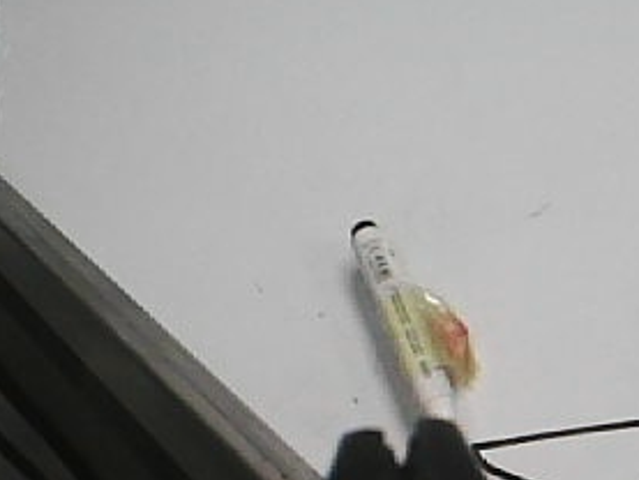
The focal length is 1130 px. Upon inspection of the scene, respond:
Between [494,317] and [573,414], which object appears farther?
[494,317]

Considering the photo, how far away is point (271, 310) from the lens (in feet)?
1.761

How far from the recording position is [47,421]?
2.442 ft

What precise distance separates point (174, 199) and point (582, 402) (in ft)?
0.881

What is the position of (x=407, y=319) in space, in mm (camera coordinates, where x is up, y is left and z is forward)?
(-33, -36, 466)

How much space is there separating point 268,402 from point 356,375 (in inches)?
1.66

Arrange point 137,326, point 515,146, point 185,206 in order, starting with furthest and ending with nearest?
1. point 185,206
2. point 137,326
3. point 515,146

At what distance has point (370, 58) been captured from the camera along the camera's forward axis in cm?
61.5

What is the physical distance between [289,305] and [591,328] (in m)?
0.148

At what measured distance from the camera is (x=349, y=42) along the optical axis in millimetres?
630

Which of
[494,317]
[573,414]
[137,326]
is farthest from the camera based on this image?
[137,326]

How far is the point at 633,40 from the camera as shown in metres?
0.534

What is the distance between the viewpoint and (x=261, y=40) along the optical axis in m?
0.668

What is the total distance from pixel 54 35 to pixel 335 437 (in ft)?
1.334

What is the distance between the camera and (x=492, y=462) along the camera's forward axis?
43.9 cm

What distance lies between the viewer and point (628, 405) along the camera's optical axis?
427 millimetres

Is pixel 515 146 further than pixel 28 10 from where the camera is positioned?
No

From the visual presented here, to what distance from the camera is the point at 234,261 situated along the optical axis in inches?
22.35

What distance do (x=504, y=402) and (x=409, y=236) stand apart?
0.105 meters

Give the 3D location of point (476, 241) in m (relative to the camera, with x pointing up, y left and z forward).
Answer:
(-0.001, -0.071, 0.507)

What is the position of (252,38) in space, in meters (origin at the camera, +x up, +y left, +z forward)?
(0.120, 0.040, 0.671)

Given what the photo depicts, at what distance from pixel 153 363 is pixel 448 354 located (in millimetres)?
156

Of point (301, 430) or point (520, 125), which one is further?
point (520, 125)
